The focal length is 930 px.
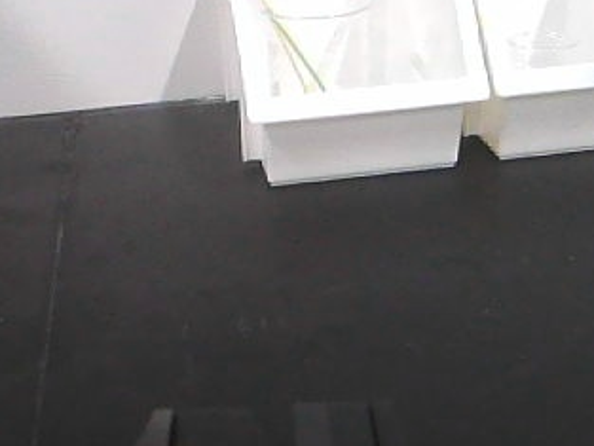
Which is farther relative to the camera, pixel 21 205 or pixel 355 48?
pixel 355 48

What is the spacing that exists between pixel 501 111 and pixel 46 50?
384 millimetres

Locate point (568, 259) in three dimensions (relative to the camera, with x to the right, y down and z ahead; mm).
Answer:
(149, 20, 521)

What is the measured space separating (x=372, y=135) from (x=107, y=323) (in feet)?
0.756

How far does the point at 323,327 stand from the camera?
0.470 m

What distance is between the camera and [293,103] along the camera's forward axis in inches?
23.25

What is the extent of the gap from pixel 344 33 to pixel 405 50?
72 millimetres

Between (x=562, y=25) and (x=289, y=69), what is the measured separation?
27.9 cm

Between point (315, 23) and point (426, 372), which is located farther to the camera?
point (315, 23)

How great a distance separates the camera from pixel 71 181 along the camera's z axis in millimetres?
659

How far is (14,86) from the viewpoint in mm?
790

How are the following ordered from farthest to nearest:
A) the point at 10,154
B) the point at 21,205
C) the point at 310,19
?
the point at 310,19
the point at 10,154
the point at 21,205

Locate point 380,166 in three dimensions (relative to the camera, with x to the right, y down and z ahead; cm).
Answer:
(5.7, -3.8, 63.7)

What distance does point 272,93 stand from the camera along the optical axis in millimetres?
599

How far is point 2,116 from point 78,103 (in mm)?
65

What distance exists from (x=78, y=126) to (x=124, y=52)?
0.078 m

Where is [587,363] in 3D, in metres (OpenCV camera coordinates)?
(0.132, 0.064, 0.432)

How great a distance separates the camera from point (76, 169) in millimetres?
677

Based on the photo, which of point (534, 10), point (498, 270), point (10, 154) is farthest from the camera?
point (534, 10)

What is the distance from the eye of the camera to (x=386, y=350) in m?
0.450

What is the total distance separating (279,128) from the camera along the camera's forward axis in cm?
60.5

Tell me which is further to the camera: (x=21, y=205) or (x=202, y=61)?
(x=202, y=61)

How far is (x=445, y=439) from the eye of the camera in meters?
0.388
